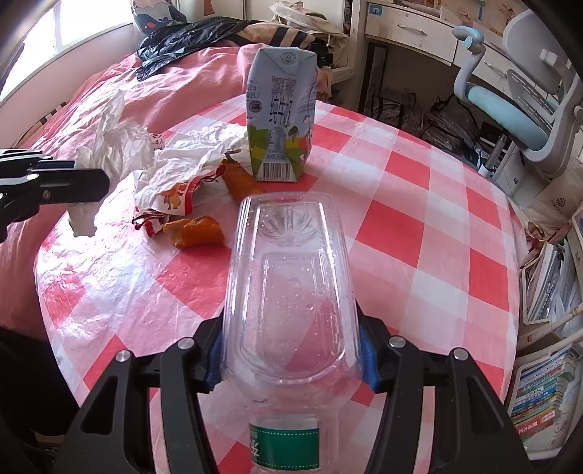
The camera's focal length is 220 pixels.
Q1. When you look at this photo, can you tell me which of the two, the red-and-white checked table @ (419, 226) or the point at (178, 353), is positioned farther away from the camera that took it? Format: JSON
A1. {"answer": "red-and-white checked table @ (419, 226)"}

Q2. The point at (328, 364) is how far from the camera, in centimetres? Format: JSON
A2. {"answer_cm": 7.1}

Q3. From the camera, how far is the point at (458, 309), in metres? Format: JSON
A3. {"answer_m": 0.138}

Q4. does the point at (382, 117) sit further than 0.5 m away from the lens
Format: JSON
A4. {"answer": true}

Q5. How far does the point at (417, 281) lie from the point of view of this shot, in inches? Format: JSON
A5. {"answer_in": 6.1}

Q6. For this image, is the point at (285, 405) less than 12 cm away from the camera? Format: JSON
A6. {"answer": true}

